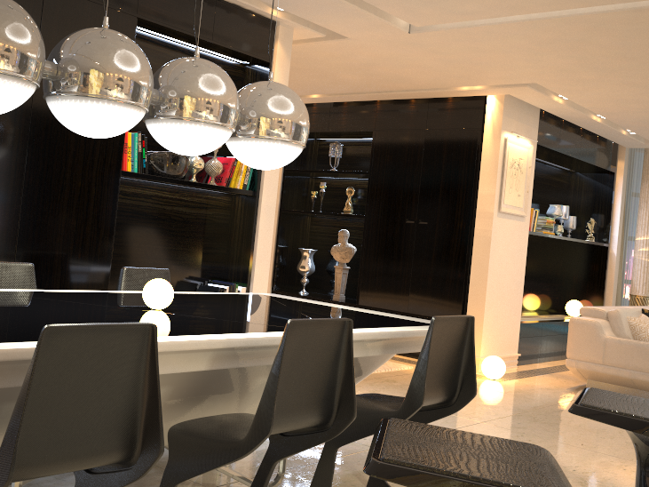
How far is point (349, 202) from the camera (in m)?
8.842
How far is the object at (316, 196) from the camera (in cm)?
915.8
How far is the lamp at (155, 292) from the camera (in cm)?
317.2
